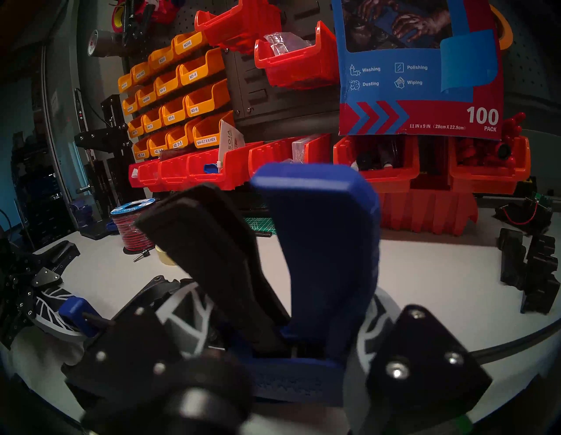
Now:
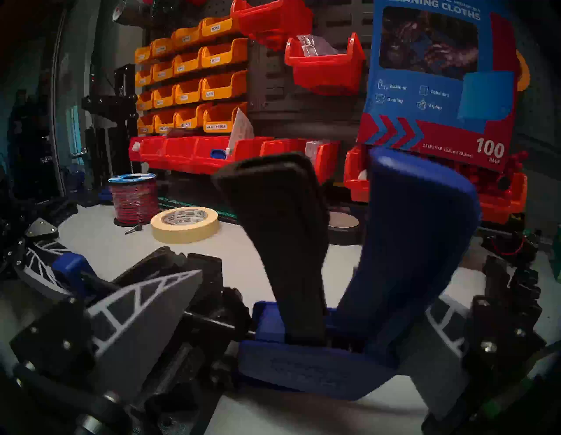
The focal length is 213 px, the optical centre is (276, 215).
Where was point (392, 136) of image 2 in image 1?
[374, 122]
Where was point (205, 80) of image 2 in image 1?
[188, 97]
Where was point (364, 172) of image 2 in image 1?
[355, 163]
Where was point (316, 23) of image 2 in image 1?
[285, 17]
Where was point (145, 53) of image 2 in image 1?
[127, 81]
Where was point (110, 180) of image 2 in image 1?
[112, 212]
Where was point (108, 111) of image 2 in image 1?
[102, 144]
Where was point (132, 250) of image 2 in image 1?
[141, 277]
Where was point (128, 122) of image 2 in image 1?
[124, 151]
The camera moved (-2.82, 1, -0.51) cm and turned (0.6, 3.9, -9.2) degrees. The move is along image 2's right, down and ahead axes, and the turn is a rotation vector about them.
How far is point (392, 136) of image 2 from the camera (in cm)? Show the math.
In image 1: (374, 122)
Lens distortion: too large to triangulate
Depth by eye ≈ 23.8 cm
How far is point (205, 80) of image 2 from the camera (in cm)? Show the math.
In image 1: (188, 97)
Lens distortion: too large to triangulate
Depth by eye ≈ 48.3 cm
